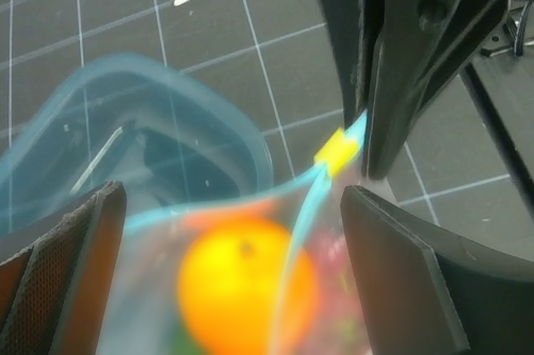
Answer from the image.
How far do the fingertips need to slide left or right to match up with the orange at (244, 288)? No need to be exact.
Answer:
4 mm to the right
